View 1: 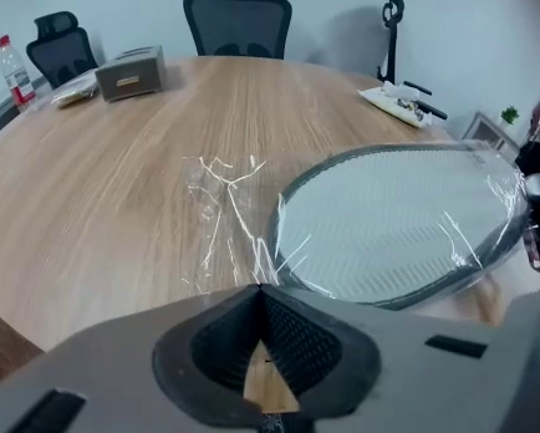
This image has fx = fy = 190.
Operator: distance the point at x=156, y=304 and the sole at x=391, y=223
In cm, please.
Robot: ~19.6cm.
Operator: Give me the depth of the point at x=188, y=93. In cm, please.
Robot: ~27.8cm.
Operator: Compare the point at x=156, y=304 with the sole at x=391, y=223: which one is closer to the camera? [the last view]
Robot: The point at x=156, y=304.
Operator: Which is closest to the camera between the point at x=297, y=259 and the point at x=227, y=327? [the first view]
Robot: The point at x=227, y=327.
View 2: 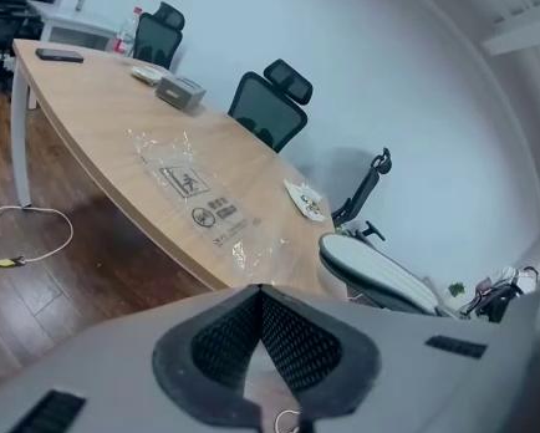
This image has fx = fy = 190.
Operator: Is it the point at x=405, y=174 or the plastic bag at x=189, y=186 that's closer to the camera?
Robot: The plastic bag at x=189, y=186.
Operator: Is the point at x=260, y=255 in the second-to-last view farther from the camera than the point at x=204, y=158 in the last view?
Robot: No.
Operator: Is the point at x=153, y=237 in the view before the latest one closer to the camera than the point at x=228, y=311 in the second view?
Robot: No.
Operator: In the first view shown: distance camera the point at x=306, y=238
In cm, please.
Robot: ~14.2cm.
